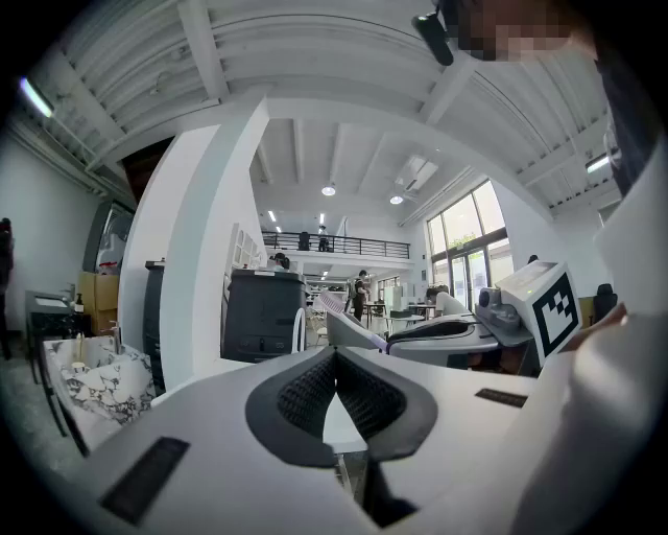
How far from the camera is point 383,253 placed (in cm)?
684.0

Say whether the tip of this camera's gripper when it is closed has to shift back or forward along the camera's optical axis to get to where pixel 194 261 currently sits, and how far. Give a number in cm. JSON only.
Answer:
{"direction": "forward", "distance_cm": 44.4}

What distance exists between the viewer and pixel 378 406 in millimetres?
60

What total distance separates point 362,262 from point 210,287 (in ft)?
20.714

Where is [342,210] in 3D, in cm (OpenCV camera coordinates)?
(40.3, -254.6, 667.6)

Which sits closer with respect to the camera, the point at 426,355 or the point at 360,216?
the point at 426,355

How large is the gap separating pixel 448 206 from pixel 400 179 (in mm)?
2071

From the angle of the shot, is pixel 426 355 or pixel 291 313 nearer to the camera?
pixel 426 355

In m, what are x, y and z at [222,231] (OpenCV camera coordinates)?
(-0.596, -0.199, 0.735)

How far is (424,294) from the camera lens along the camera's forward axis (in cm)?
591.3

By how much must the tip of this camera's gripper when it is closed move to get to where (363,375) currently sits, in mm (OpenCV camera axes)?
(8, 3, -37)

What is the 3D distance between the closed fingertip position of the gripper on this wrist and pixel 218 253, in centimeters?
86.7

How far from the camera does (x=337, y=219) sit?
6907mm

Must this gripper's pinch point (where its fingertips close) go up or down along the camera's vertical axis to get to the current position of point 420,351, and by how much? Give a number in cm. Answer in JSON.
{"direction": "down", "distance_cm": 2.3}

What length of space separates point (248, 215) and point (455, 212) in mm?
6427

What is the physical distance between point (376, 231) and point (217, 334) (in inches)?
275.85

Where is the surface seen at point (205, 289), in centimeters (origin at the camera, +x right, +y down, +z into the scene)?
(-59.6, 10.0, 60.8)

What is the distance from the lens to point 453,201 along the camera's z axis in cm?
451.2

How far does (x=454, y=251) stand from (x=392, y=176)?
11.763 ft

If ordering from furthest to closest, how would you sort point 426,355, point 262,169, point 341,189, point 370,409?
point 341,189
point 262,169
point 426,355
point 370,409

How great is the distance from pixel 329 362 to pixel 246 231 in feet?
9.937

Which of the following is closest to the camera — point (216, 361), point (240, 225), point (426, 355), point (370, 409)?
point (370, 409)

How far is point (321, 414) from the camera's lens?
0.257 ft

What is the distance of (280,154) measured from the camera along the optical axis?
488.0 centimetres

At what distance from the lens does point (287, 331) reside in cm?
96.1

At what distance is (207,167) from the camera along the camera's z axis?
63.1cm

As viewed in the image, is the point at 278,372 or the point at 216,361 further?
the point at 216,361
